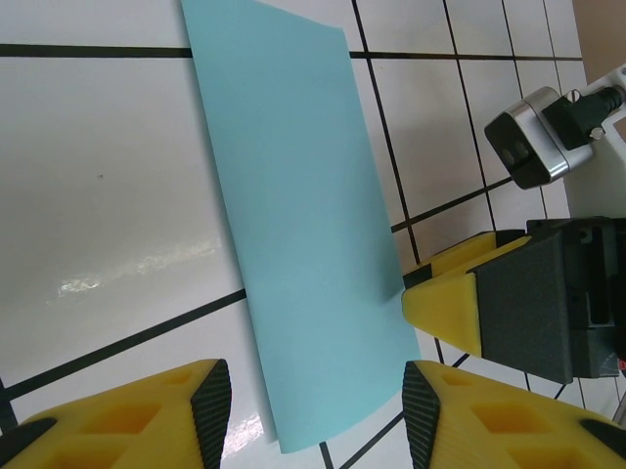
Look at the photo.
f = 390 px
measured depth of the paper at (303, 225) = 7.2 in
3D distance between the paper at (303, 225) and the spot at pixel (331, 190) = 1.0 in
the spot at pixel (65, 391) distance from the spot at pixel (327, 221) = 4.9 in
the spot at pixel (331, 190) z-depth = 7.7 in
